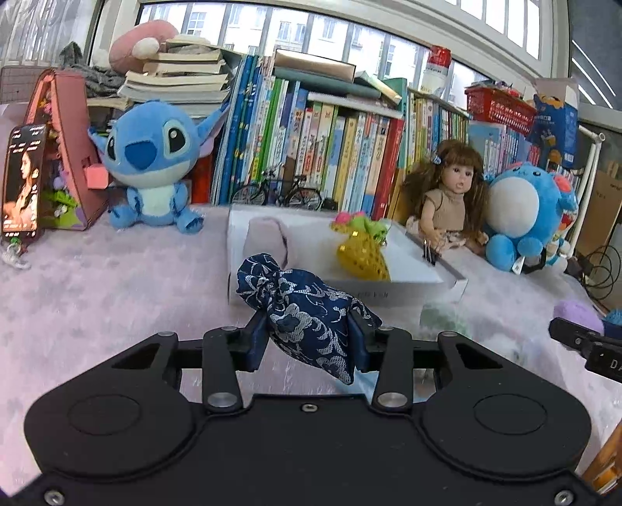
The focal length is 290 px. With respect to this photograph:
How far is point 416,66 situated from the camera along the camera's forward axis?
2.448 feet

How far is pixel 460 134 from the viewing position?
63.0 cm

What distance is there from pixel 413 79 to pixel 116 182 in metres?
0.855

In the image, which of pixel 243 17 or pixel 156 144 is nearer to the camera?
pixel 156 144

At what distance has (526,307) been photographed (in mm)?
373

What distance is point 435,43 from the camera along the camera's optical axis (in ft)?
2.057

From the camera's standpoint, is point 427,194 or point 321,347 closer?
point 321,347

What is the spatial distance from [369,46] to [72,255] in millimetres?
893

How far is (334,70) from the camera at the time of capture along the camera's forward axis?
0.500 meters

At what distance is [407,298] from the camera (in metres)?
0.323

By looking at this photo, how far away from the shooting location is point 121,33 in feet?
1.600

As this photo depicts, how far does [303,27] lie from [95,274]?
812 mm

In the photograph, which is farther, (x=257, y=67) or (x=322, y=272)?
(x=257, y=67)

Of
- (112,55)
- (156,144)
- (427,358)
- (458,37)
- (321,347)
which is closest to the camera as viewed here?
(427,358)

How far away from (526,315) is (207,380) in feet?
1.538

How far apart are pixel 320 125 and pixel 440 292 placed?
39.2 centimetres

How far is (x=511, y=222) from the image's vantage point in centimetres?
48.5

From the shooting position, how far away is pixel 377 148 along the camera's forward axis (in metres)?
0.586

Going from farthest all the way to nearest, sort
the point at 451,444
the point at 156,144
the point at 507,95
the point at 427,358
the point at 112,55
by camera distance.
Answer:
1. the point at 507,95
2. the point at 112,55
3. the point at 156,144
4. the point at 427,358
5. the point at 451,444

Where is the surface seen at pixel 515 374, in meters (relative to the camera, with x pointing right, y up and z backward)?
(0.055, -0.034, -0.057)

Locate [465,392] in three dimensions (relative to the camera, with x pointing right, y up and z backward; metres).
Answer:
(0.037, -0.035, -0.055)

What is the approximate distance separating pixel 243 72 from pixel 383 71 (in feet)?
1.688

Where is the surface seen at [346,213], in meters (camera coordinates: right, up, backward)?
(0.061, 0.051, -0.465)
